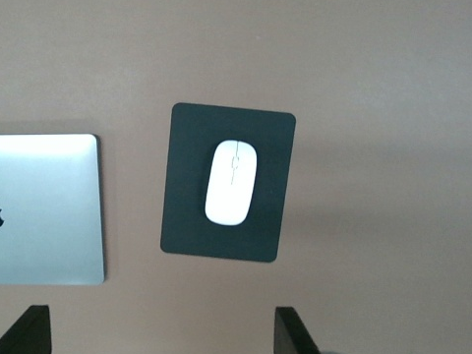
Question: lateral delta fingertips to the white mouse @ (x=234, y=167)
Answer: right by 7.2 cm

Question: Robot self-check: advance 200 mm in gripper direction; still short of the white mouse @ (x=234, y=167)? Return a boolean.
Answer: true

